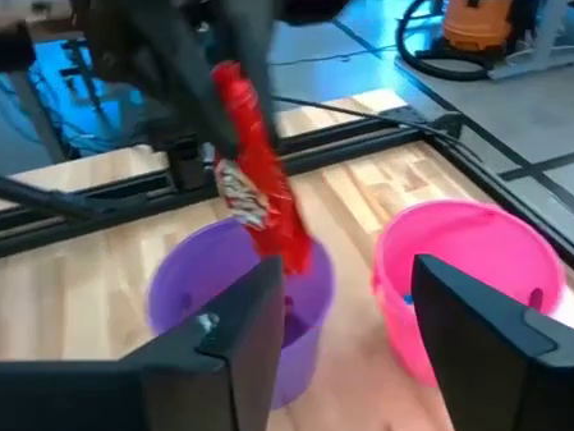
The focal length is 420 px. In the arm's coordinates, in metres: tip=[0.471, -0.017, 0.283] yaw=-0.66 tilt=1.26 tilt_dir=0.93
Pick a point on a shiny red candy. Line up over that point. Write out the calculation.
Shiny red candy: at (256, 170)
Going straight down, the gripper lands: below the picture
Offset right in the picture ≈ -0.032 m
Offset up in the picture ≈ 0.045 m
Picture right, in the arm's axes = (cos(yaw), sin(yaw)) = (cos(-0.66), sin(-0.66)) = (0.790, -0.613)
Picture up, in the arm's axes = (-sin(yaw), cos(yaw)) = (0.613, 0.790)
Move = offset right × picture right + offset up × picture up = -0.032 × (0.790, -0.613) + 0.045 × (0.613, 0.790) = (0.002, 0.055) m
Goal = tip + move = (0.471, -0.017) + (0.002, 0.055) = (0.473, 0.038) m
Distance to move = √(0.002² + 0.055²) = 0.055 m
Lined up before the move (within 0.02 m)? 0.055 ≥ 0.02, so no
